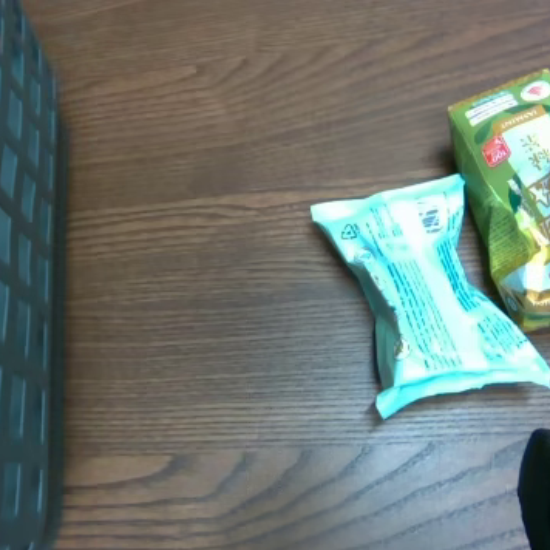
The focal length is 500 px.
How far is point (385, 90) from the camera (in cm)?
35.0
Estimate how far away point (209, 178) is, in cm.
34.3
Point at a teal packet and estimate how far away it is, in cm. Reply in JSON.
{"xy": [453, 348], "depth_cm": 23.7}
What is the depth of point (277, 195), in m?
0.329
